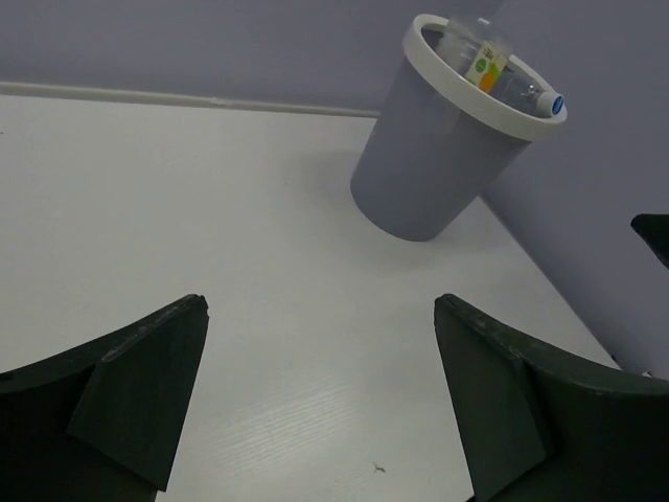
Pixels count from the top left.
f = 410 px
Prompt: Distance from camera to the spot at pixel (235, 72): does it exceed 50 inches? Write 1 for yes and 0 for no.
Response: 0

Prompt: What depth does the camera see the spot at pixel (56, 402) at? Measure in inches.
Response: 2.7 inches

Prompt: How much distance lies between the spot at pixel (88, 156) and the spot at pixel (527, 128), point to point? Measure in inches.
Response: 22.1 inches

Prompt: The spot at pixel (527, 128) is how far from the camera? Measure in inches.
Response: 19.5 inches

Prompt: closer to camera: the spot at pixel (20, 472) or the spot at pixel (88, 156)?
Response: the spot at pixel (20, 472)

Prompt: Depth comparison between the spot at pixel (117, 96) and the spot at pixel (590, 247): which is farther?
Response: the spot at pixel (590, 247)

